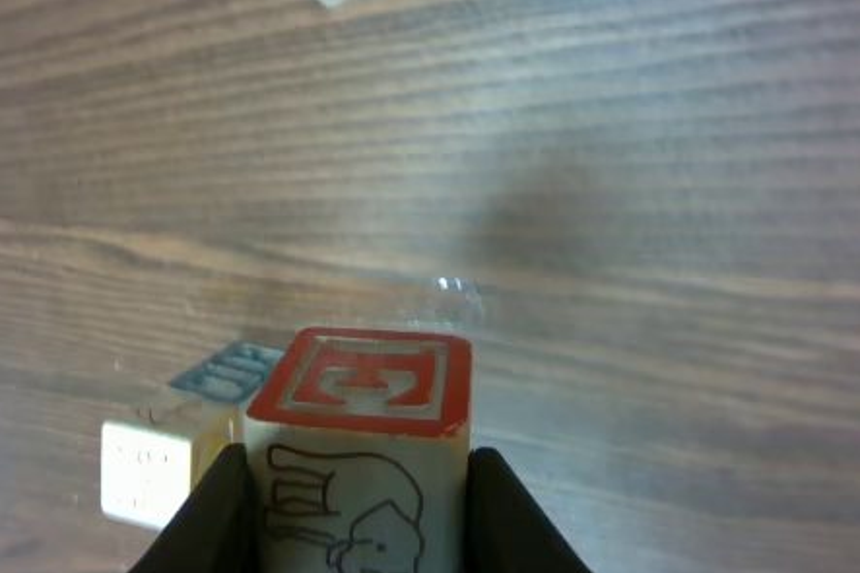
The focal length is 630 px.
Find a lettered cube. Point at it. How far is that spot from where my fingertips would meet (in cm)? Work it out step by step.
Where the fingertips would meet: at (381, 483), depth ≈ 9.5 cm
Lettered cube: at (162, 445), depth ≈ 18.5 cm
Ahead = object depth − fingertip depth = 18.5 − 9.5 = 9.0 cm
Right of the fingertips ≈ -6.5 cm
Down from the fingertips ≈ 2.2 cm
Total distance = √(ahead² + right² + down²) = √(9.0² + (-6.5)² + 2.2²) = 11.3 cm
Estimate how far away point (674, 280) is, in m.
0.227
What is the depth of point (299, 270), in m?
0.263
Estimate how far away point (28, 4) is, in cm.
27.8
